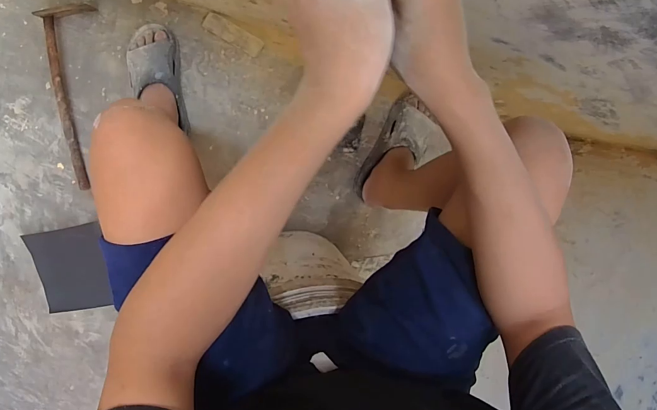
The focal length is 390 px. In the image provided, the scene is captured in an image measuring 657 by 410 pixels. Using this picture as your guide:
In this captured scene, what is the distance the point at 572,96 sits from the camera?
45.3 cm

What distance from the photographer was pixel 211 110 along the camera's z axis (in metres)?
0.762

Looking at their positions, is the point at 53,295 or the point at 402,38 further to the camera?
the point at 53,295

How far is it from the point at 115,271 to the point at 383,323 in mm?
293

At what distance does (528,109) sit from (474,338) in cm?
41.0

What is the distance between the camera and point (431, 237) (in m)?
0.450

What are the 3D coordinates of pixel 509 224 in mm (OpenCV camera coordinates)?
(157, 22, 309)

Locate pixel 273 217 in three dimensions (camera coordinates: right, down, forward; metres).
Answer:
(-0.037, 0.009, 0.262)

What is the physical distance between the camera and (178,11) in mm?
693

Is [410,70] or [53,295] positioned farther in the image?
[53,295]

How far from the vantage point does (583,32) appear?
274 mm

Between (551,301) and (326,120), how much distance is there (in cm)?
28.0

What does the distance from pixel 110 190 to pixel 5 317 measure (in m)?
0.966

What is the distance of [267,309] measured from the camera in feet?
1.373

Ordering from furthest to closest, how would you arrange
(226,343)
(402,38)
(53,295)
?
1. (53,295)
2. (226,343)
3. (402,38)

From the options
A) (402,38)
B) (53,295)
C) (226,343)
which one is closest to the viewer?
(402,38)

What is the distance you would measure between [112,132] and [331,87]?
17.0 cm

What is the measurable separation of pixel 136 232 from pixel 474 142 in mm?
277

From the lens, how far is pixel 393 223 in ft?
3.024

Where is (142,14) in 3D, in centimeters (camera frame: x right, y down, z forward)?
(-38.8, -40.0, 67.9)

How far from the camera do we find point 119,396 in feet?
0.715

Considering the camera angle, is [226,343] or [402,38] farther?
[226,343]

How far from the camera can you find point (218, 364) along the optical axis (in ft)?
1.097
